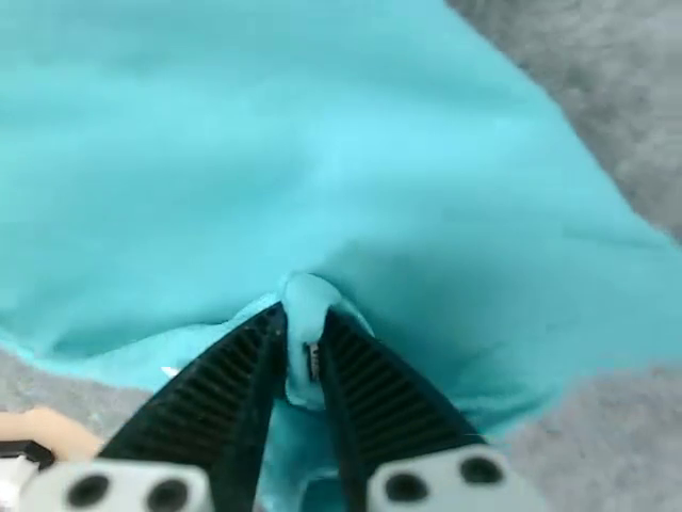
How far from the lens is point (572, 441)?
0.183 metres

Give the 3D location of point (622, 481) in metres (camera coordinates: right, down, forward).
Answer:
(0.115, 0.093, 0.193)

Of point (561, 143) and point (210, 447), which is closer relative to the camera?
point (210, 447)

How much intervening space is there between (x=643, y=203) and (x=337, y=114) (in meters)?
0.082

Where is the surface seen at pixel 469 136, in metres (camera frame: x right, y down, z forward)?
(0.033, -0.027, 0.117)

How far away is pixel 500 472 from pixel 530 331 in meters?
0.075

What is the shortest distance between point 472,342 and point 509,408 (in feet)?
0.085

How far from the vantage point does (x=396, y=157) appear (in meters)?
0.123

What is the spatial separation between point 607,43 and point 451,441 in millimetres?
91

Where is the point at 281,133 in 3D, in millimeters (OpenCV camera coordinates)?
(-14, -30, 124)

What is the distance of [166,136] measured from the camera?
5.10 inches

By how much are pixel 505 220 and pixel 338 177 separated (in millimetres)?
45

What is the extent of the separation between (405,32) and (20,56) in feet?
0.331

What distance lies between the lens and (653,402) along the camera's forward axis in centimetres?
16.6

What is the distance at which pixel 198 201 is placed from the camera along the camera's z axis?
139mm

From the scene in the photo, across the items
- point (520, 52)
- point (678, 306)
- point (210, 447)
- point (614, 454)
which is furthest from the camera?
point (614, 454)

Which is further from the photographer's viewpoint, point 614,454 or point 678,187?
point 614,454

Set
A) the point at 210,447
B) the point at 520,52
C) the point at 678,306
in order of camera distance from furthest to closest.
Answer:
the point at 678,306 > the point at 520,52 > the point at 210,447

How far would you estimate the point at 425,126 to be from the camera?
118mm

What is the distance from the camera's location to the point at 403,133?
0.120 metres

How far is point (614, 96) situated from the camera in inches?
4.44

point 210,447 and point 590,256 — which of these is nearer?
point 210,447

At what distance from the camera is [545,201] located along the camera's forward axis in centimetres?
12.3
